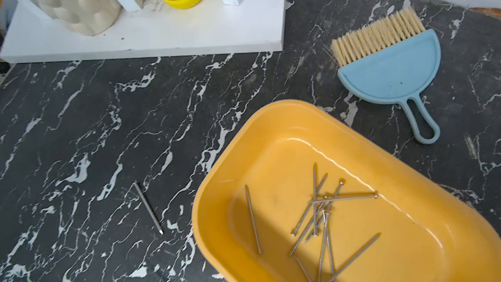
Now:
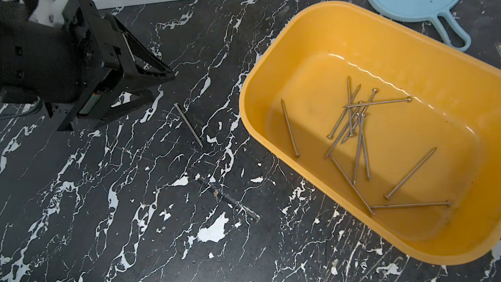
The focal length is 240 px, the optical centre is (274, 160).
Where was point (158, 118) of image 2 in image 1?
[116, 196]
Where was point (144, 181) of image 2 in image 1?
[100, 269]
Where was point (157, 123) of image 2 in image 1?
[115, 202]
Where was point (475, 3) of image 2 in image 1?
[446, 87]
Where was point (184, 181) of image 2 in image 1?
[143, 273]
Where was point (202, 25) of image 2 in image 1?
[164, 90]
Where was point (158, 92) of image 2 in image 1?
[117, 165]
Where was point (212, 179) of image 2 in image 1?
[172, 272]
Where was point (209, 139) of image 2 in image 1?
[170, 224]
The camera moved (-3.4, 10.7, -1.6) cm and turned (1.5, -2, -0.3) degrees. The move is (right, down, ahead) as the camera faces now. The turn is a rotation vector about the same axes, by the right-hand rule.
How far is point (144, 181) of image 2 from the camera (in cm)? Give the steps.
In image 1: (100, 269)
Lens distortion: small, but non-square pixels can throw off triangulation
Depth by eye ≈ 31.8 cm
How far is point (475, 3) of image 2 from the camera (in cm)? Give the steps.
In image 1: (446, 87)
Lens distortion: small, but non-square pixels can throw off triangulation
Depth by eye ≈ 29.3 cm
